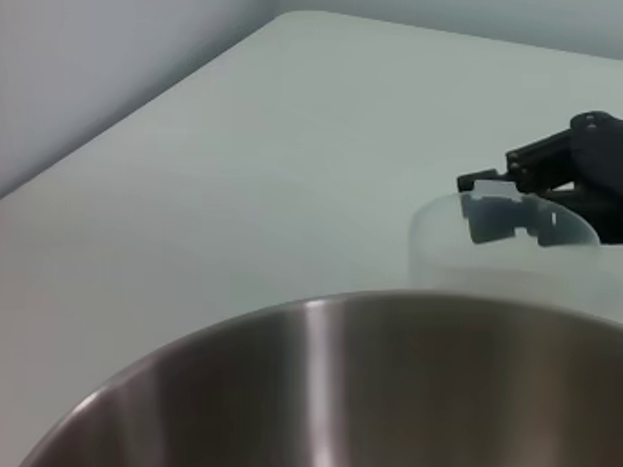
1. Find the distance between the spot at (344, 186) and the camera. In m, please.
0.609
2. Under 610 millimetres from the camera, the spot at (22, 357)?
yes
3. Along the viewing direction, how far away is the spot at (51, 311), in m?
0.497
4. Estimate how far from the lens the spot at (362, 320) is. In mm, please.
346
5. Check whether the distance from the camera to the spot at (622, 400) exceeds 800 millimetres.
no
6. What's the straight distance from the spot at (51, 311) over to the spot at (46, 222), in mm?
82
